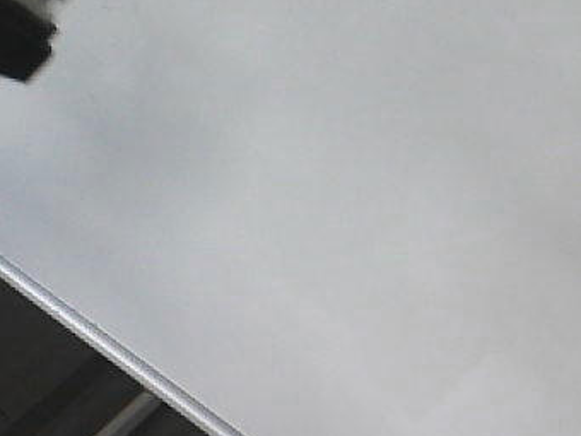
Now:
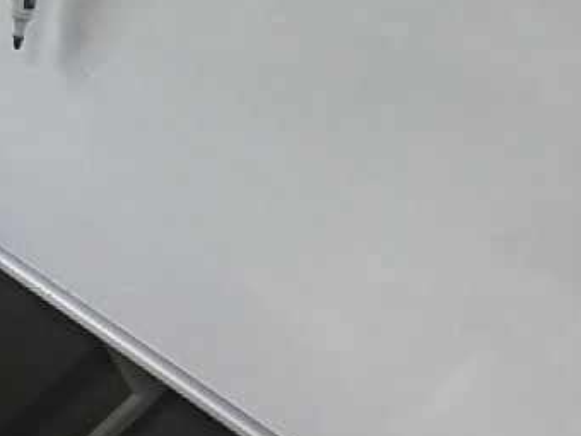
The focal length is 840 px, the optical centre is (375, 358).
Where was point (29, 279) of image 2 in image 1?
[39, 296]
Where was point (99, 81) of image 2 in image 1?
[110, 106]
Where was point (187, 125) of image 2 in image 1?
[196, 155]
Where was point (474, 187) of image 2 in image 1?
[482, 232]
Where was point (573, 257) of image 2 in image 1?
[580, 307]
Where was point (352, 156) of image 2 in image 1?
[361, 195]
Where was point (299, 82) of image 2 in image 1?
[309, 120]
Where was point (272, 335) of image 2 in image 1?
[279, 366]
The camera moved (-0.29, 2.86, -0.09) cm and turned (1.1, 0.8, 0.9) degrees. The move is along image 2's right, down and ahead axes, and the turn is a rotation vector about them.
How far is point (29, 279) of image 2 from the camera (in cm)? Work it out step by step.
In image 1: (39, 296)
Lens distortion: small
Corrected for the turn = (39, 296) rotated by (-1.1, -0.8, -0.9) degrees = (25, 317)
Disparity in y = 317 - 279 = 38 px
Pixels from centre = 317 - 358 = -41 px
Depth = (focal length * move down - pixels from centre * move ahead) / disparity = (840 * 2.86 - (-41) * (-0.09)) / 38 = (2402.4 - 3.69) / 38 = 2398.71 / 38 = 63.1 cm
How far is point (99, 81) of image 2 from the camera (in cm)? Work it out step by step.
In image 1: (110, 106)
Lens distortion: small
Corrected for the turn = (110, 106) rotated by (-1.1, -0.8, -0.9) degrees = (95, 127)
Disparity in y = 127 - 81 = 46 px
Pixels from centre = 127 - 358 = -231 px
Depth = (focal length * move down - pixels from centre * move ahead) / disparity = (840 * 2.86 - (-231) * (-0.09)) / 46 = (2402.4 - 20.79) / 46 = 2381.61 / 46 = 51.8 cm
